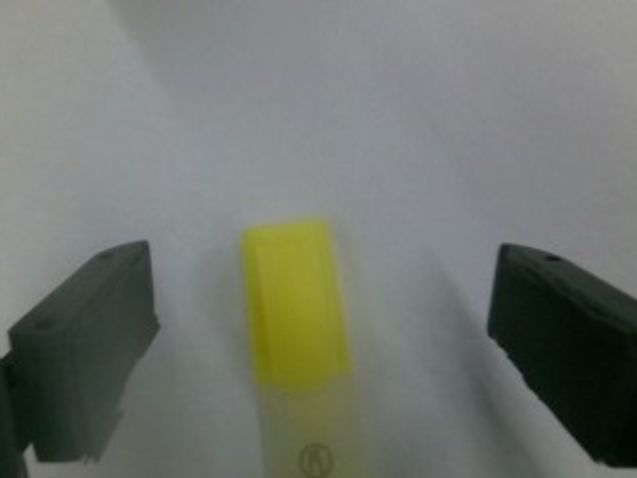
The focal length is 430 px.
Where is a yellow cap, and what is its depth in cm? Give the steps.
Pixel: (301, 355)
Edge pixels: (284, 223), (304, 385)
Apparent size = √((304 − 284)² + (385 − 223)²) = 163 px
Real size ≈ 4.1 cm
Depth = focal length × real size ÷ apparent size = 430 × 4.1 ÷ 163 = 10.8 cm
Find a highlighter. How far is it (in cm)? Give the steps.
Pixel: (313, 443)
Edge pixels: (254, 359), (347, 347)
Apparent size = √((347 − 254)² + (359 − 347)²) = 94 px
Real size ≈ 2.5 cm
Depth = focal length × real size ÷ apparent size = 430 × 2.5 ÷ 94 = 11.4 cm
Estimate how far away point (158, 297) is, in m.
0.12
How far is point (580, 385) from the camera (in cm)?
6.9
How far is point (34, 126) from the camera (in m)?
0.14
